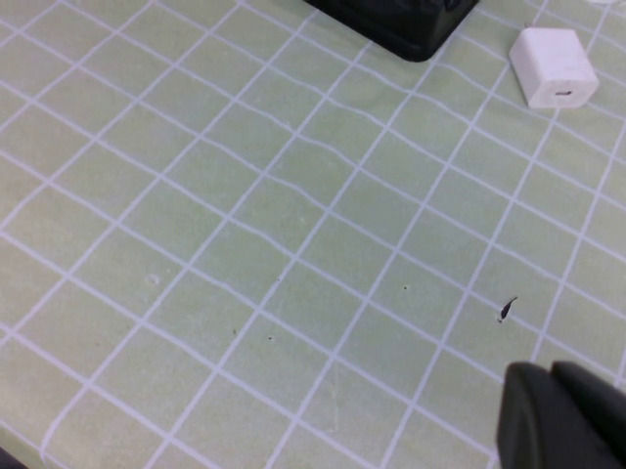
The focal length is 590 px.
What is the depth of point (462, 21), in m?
0.473
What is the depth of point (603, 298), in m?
0.367
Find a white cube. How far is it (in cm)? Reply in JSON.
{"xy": [553, 68], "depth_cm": 42.2}
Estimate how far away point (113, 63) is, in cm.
39.3
